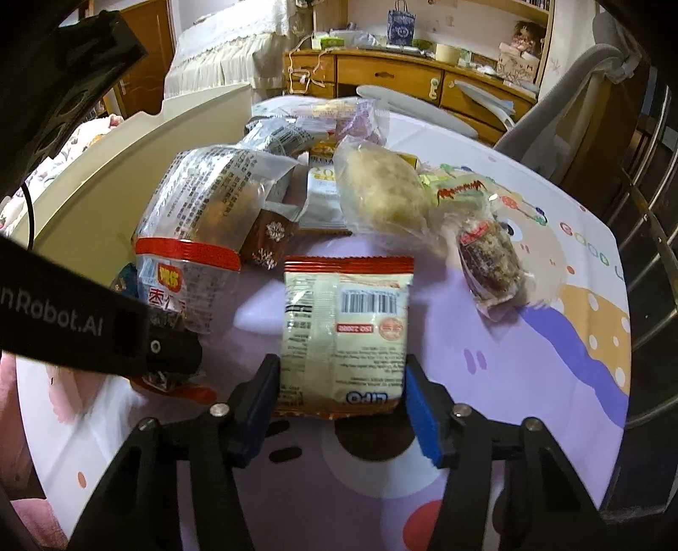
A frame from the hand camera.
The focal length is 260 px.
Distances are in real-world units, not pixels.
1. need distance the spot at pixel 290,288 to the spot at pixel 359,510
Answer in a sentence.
It's about 4.4 inches.
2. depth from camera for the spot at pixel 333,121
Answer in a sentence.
The depth is 7.8 inches.
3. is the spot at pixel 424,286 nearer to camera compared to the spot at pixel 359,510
no
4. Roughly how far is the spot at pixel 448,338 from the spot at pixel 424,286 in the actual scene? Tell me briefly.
Straight line: 1.4 inches.
